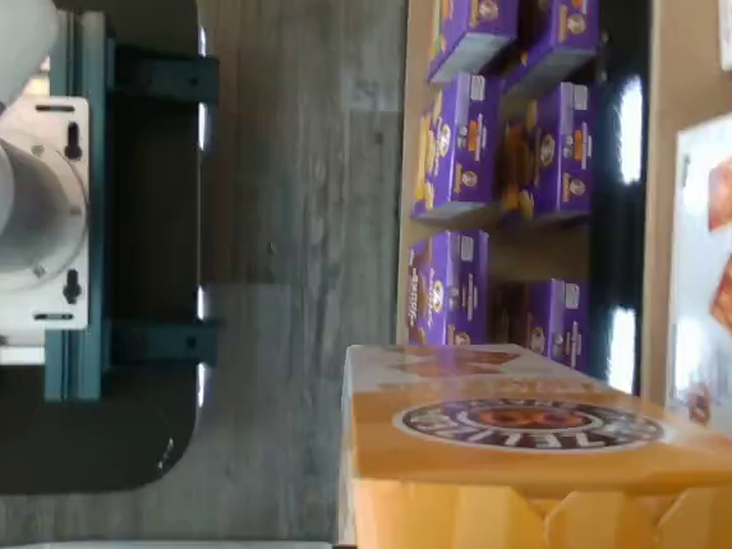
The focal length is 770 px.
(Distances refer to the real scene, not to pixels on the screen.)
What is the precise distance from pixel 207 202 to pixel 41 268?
446 mm

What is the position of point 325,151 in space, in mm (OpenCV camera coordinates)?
(-58, -173, 1083)

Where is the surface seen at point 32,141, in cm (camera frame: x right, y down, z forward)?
(-27.0, -10.8, 62.8)

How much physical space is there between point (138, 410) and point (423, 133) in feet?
1.606

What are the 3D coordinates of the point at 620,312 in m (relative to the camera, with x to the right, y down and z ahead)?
(0.129, 0.019, 0.392)

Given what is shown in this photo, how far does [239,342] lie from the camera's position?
1.058 m

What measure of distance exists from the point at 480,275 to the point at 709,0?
471mm

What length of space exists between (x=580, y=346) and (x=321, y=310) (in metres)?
0.379

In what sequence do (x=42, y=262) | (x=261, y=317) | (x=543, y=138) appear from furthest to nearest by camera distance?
(x=261, y=317) → (x=543, y=138) → (x=42, y=262)

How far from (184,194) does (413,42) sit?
451 mm

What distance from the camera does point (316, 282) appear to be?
1076 mm

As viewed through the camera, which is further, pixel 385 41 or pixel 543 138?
pixel 385 41

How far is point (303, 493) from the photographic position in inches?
41.95

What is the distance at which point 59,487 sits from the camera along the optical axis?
0.700m

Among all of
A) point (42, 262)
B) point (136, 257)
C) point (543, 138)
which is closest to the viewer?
point (42, 262)

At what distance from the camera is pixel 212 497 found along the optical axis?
1047mm

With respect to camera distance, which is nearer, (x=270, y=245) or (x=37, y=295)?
(x=37, y=295)

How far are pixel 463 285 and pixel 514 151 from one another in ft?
0.829

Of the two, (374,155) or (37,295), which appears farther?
(374,155)

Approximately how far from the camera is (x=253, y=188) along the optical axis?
1.067 metres

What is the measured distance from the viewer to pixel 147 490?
1.034 meters

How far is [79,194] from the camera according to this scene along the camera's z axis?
24.77 inches

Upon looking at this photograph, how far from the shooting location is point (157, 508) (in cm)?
103.5
